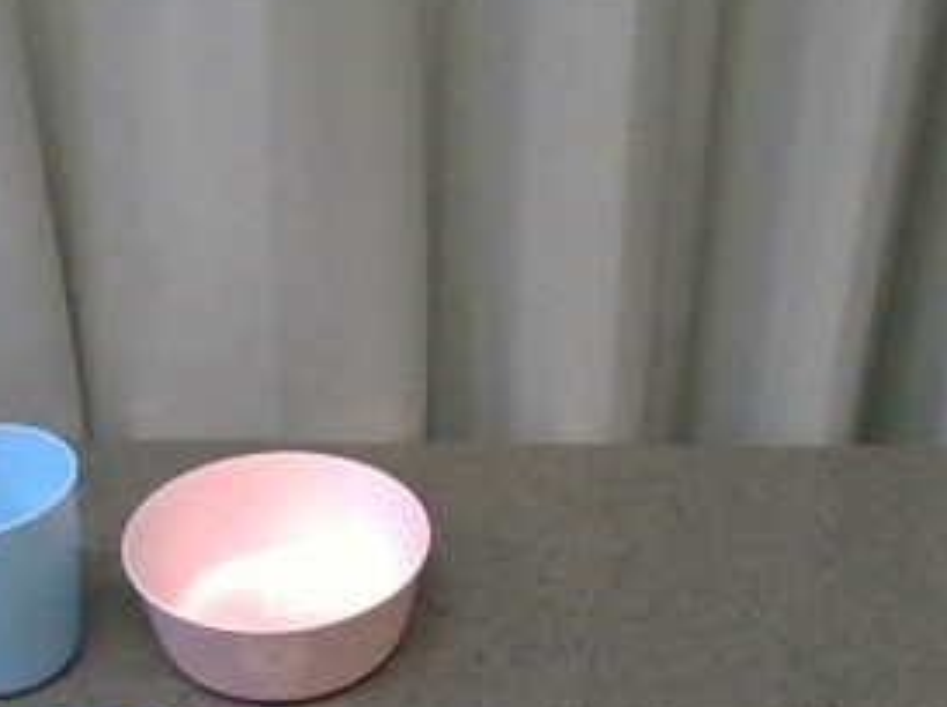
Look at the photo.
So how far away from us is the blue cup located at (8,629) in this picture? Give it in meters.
Somewhere near 0.508 m.
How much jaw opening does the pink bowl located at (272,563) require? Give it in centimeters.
About 11.3 cm.
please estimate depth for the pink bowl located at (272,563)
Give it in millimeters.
Its depth is about 590 mm.
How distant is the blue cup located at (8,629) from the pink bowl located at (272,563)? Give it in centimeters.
roughly 12.3 cm
